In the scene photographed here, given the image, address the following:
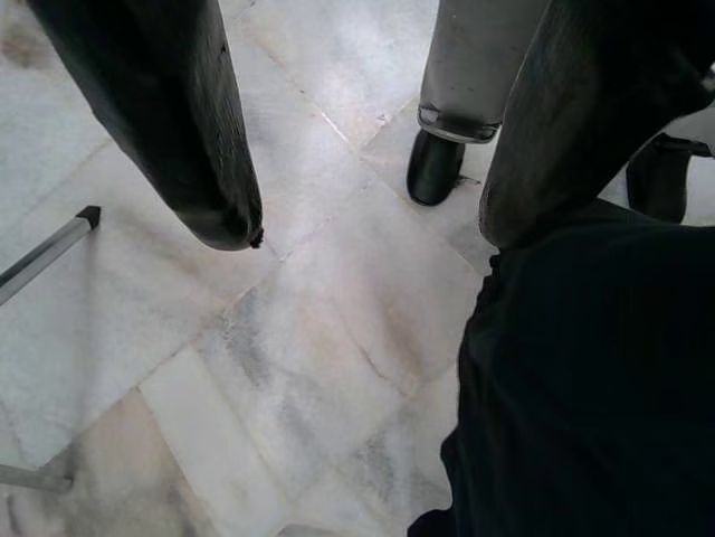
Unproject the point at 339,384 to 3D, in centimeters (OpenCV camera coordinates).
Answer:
(-2.4, 16.7, 66.0)

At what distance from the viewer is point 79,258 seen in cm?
68.7

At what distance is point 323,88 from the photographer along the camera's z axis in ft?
2.152

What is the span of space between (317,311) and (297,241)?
108 millimetres

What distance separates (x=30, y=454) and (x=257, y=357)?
0.406 meters

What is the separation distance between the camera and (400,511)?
0.652m

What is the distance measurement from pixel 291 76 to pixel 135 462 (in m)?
0.638

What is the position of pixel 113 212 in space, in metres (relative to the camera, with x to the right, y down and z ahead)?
(-0.371, -0.091, 0.685)

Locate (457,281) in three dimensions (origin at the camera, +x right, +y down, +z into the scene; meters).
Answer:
(0.146, 0.014, 0.640)

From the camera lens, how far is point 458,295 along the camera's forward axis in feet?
2.099

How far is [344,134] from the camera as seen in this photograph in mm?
653

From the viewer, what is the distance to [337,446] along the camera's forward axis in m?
0.661

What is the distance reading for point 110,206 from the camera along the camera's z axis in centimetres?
68.5

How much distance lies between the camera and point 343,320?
0.658m

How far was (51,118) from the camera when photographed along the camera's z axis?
69.6cm

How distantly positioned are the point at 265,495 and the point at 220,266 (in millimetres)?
352

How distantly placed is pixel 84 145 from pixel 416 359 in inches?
23.72

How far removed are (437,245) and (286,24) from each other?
15.61 inches
